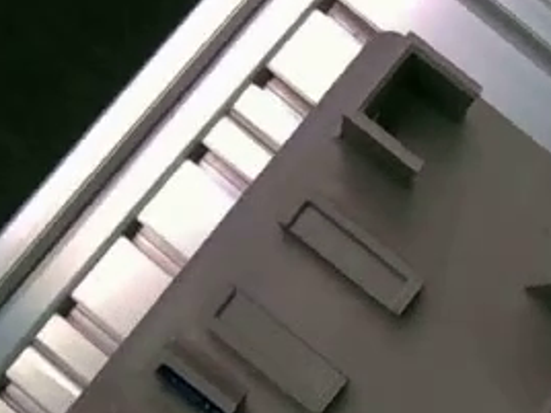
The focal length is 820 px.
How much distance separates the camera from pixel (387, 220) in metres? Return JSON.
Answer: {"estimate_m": 0.314}
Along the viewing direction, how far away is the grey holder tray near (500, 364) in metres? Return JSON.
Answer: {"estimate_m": 0.306}
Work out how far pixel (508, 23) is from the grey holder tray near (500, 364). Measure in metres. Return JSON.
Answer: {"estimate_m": 0.138}
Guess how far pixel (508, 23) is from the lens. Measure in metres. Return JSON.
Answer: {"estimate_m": 0.330}
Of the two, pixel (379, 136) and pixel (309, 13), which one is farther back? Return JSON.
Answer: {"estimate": "pixel (309, 13)"}
